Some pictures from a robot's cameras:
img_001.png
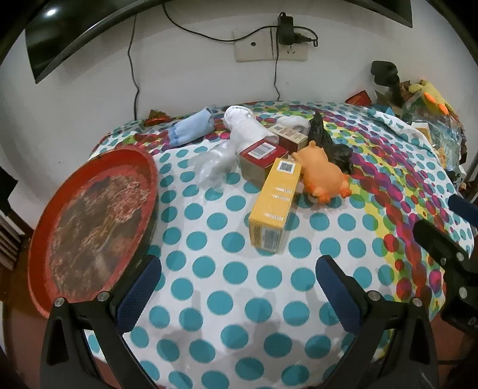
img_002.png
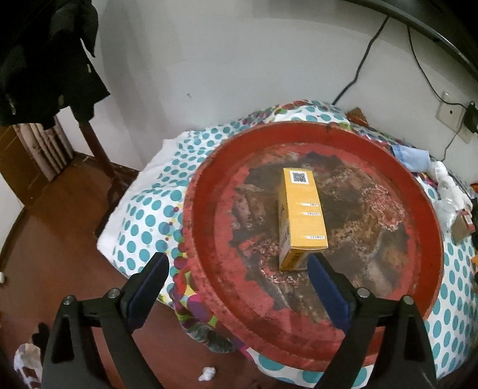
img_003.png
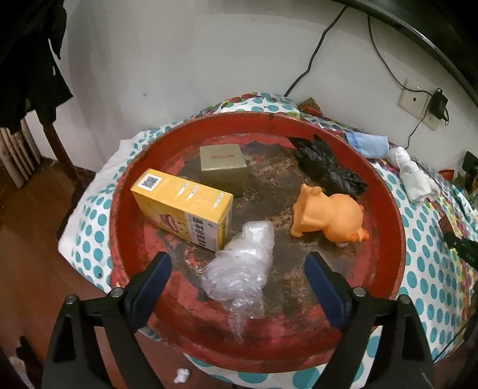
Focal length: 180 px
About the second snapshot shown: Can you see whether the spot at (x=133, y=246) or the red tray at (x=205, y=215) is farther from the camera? From the camera's viewpoint, the farther of the spot at (x=133, y=246) and the red tray at (x=205, y=215) is the spot at (x=133, y=246).
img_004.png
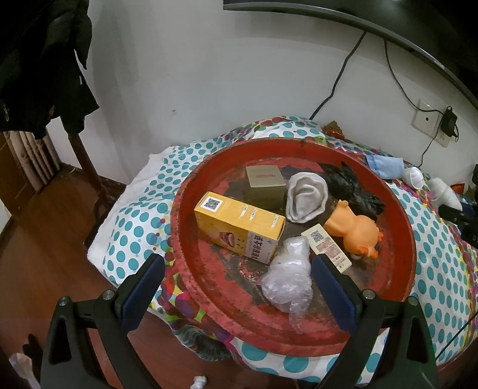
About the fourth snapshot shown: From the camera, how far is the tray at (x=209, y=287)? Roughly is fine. Along the camera's viewing axis, the tray at (x=209, y=287) is 17 centimetres out.
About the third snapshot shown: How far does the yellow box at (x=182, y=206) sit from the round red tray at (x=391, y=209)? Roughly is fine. Measured in 3D, the distance from the round red tray at (x=391, y=209) to the yellow box at (x=182, y=206) is 23 centimetres.
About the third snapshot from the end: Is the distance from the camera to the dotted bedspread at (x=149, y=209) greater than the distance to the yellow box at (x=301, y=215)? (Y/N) Y.
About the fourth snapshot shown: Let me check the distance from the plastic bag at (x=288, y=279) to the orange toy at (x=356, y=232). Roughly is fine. Measured in 3D, the distance from the plastic bag at (x=288, y=279) to the orange toy at (x=356, y=232) is 10 centimetres.
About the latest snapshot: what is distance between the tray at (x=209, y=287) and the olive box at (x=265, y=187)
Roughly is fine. The direct distance between the tray at (x=209, y=287) and the olive box at (x=265, y=187) works out to 13 centimetres.
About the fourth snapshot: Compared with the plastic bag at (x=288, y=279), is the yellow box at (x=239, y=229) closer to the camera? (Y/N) N.
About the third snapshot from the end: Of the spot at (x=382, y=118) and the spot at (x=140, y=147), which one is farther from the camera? Out of the spot at (x=140, y=147) and the spot at (x=382, y=118), the one further from the camera is the spot at (x=140, y=147).
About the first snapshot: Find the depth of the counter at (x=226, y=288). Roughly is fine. The camera depth at the counter at (x=226, y=288) is 16 centimetres.
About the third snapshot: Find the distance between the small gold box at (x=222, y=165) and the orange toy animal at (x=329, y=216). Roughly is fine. The actual distance between the small gold box at (x=222, y=165) and the orange toy animal at (x=329, y=216) is close to 11 centimetres.
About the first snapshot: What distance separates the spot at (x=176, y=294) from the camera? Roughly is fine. The spot at (x=176, y=294) has a depth from the camera of 16 centimetres.
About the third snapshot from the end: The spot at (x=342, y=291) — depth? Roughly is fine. From the lens, the spot at (x=342, y=291) is about 7 centimetres away.
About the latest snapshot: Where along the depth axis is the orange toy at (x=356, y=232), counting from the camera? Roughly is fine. The distance between the lens and the orange toy at (x=356, y=232) is 17 centimetres.
